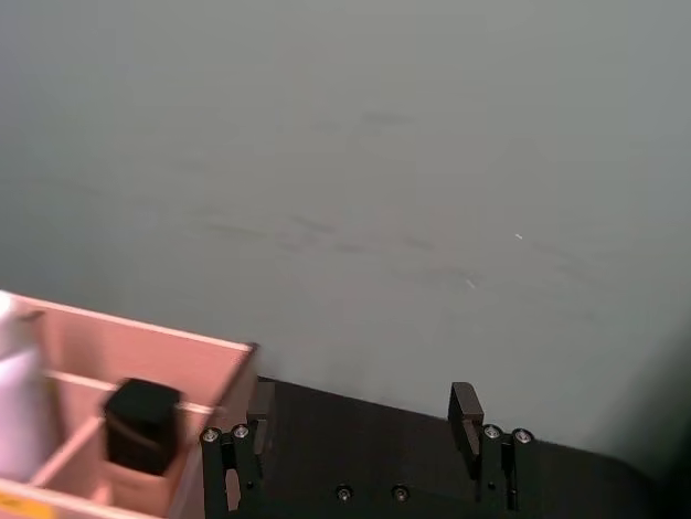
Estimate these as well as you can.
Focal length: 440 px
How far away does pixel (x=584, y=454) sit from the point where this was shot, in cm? About 44.7 centimetres from the camera.
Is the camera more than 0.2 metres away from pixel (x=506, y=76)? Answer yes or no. yes
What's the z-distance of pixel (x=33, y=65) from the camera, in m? 0.403 metres or so.
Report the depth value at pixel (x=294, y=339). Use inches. Depth: 18.7 inches.
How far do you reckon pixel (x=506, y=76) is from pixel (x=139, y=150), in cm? Roughly 33.8 centimetres.
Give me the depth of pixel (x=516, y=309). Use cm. Somewhere near 41.9 centimetres.
